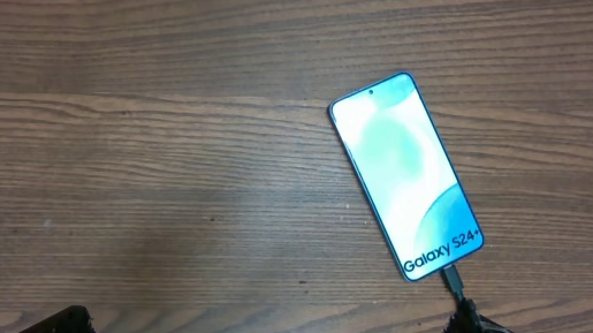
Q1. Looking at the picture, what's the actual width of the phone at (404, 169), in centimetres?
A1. The phone at (404, 169): about 7.5 cm.

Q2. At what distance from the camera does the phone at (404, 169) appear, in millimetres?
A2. Around 298 mm.

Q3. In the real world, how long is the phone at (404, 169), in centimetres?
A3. It's about 15.6 cm long.

